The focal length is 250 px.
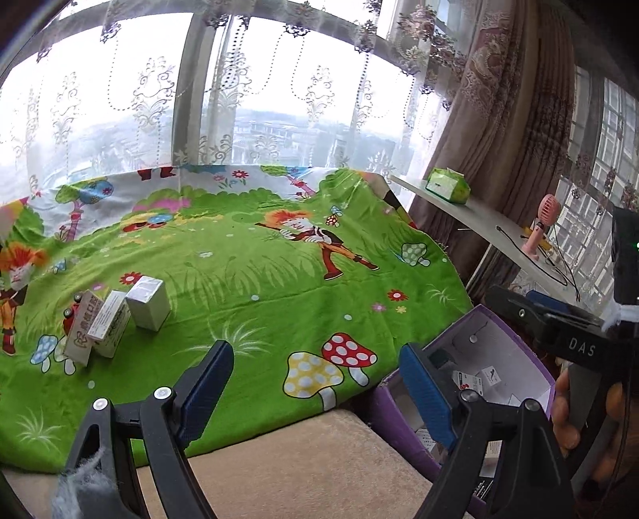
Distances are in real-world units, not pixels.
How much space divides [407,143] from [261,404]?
0.884 meters

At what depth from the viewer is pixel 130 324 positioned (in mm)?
225

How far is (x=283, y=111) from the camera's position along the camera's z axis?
23.11 inches

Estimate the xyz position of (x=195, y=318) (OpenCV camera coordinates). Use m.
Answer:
(-0.139, 0.050, 0.261)

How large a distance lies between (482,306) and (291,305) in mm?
348

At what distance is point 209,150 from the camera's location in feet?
1.845

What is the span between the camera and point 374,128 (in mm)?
722

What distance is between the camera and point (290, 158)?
695 mm

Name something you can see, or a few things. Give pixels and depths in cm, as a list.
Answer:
- green cartoon cloth [260, 280]: 34.0 cm

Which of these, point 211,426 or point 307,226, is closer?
point 211,426

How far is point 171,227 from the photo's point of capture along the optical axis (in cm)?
41.3

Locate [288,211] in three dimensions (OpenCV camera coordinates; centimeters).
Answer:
(-6.3, -15.1, 56.1)

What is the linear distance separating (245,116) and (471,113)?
2.786 ft

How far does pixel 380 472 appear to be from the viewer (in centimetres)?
13.2

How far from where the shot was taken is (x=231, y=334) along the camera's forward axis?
0.838ft

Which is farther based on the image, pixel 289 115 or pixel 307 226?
pixel 289 115

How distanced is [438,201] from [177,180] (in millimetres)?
692

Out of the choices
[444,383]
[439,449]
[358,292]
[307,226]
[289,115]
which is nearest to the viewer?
[444,383]
